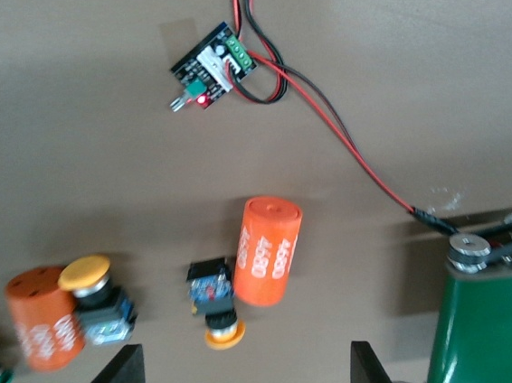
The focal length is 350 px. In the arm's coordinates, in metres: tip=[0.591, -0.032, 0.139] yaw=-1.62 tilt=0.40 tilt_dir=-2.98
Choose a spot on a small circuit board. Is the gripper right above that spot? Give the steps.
Small circuit board: at (210, 69)
Where the gripper would land: (242, 226)
Error right in the picture ~ -0.014 m
Error up in the picture ~ 0.111 m
Picture right, in the arm's axes = (cos(yaw), sin(yaw)) = (cos(-1.62), sin(-1.62)) = (-0.049, -0.999)
Picture up, in the arm's axes = (-sin(yaw), cos(yaw)) = (0.999, -0.049)
Move = error right * picture right + error up * picture up = -0.014 * (-0.049, -0.999) + 0.111 * (0.999, -0.049) = (0.112, 0.009) m
Goal = tip + move = (0.591, -0.032) + (0.112, 0.009) = (0.703, -0.023) m
Distance to move = sqrt(0.112**2 + 0.009**2) = 0.112 m
Lined up (within 0.02 m)? 0.112 >= 0.02, so no
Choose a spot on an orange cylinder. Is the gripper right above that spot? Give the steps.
Orange cylinder: at (267, 251)
Where the gripper would land: (242, 226)
Error right in the picture ~ 0.018 m
Error up in the picture ~ -0.016 m
Picture right, in the arm's axes = (cos(yaw), sin(yaw)) = (cos(-1.62), sin(-1.62)) = (-0.049, -0.999)
Picture up, in the arm's axes = (-sin(yaw), cos(yaw)) = (0.999, -0.049)
Move = error right * picture right + error up * picture up = 0.018 * (-0.049, -0.999) + (-0.016) * (0.999, -0.049) = (-0.017, -0.017) m
Goal = tip + move = (0.591, -0.032) + (-0.017, -0.017) = (0.574, -0.049) m
Distance to move = sqrt((-0.017)**2 + (-0.017)**2) = 0.024 m
Lined up (within 0.02 m)? 0.024 >= 0.02, so no
